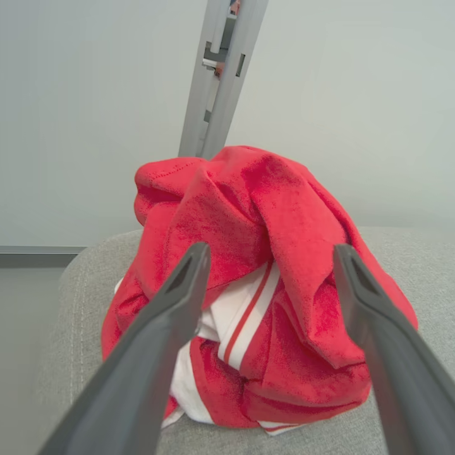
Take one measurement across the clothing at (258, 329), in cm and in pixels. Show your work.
Actual size ≈ 16.8 cm
Edge pixels: (237, 427), (295, 162)
Apparent size = √((295 − 237)² + (427 − 162)²) = 271 px
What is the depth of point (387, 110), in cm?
65.7
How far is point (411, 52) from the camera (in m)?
0.584
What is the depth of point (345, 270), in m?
0.094
